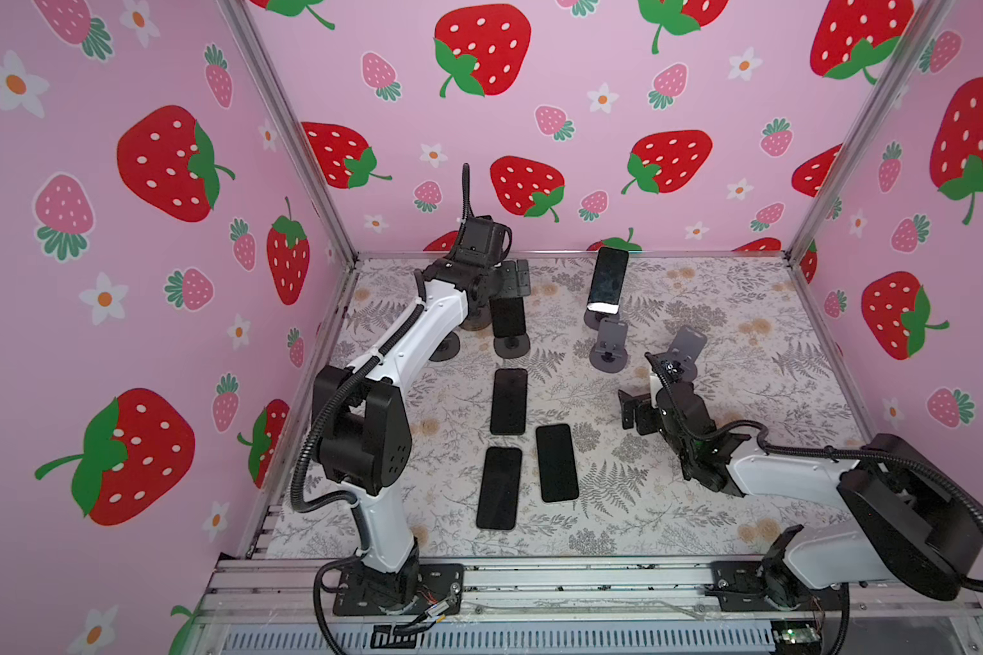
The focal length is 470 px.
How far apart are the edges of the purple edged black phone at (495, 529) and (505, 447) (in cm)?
14.3
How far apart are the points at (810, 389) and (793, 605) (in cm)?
45.0
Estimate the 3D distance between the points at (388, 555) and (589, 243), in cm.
87.6
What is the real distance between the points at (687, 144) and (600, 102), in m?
0.22
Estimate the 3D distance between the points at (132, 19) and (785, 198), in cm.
124.9
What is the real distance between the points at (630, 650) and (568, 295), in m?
0.71
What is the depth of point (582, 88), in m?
0.94
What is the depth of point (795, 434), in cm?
92.3
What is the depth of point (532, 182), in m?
1.11
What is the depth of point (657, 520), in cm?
82.6
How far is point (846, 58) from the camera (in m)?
0.89
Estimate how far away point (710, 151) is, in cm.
104.4
